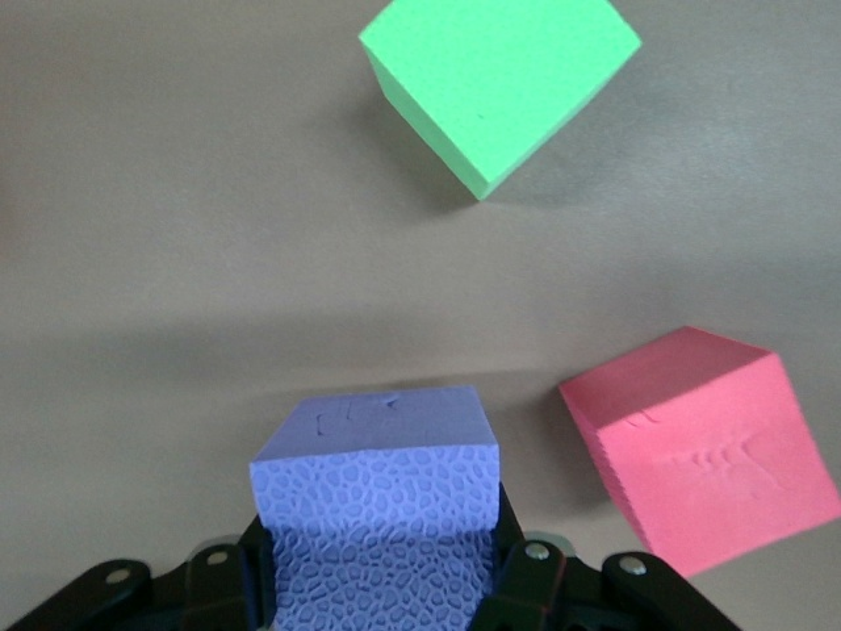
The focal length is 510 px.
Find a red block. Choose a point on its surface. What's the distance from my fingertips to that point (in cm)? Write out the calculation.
Where the fingertips would meet: at (390, 502), depth: about 16.4 cm
Red block: at (703, 448), depth: about 16.3 cm
Forward = object depth - fingertip depth = 16.3 - 16.4 = -0.1 cm
Right of the fingertips: about 10.2 cm
Down from the fingertips: about -1.7 cm
Distance = sqrt(forward^2 + right^2 + down^2) = sqrt((-0.1)^2 + 10.2^2 + (-1.7)^2) = 10.3 cm
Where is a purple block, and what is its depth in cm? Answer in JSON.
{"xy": [375, 488], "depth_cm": 12.0}
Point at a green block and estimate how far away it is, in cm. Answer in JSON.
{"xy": [500, 79], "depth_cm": 15.0}
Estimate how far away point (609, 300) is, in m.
0.217
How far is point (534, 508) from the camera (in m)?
0.230
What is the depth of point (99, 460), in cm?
23.9
